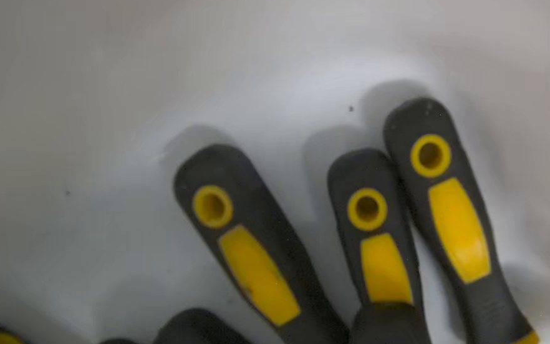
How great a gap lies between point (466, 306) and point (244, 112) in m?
0.063

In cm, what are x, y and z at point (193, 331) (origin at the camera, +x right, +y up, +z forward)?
(-1.6, -3.2, 9.5)

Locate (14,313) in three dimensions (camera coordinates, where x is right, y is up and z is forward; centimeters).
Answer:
(-5.8, -3.1, 11.4)

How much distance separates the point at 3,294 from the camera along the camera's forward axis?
0.373 ft

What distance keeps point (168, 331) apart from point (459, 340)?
0.066m

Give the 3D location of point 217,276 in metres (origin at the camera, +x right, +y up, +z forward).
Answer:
(-0.012, -0.023, 0.105)

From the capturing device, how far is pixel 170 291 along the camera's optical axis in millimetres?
107

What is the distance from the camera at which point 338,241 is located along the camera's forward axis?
95 millimetres

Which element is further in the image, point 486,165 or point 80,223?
point 80,223

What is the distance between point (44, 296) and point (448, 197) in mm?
96

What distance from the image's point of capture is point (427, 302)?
92 mm

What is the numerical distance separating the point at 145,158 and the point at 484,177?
0.077 m

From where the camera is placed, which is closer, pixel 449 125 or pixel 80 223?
pixel 449 125

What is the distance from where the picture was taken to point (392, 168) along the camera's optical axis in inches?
3.29

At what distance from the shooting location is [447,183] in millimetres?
79

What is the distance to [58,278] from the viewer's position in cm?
11.1

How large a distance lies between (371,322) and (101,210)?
0.218ft

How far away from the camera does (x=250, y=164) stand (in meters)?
0.093

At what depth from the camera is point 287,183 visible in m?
0.096

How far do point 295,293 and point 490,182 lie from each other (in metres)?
0.050

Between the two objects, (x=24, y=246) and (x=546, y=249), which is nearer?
(x=546, y=249)
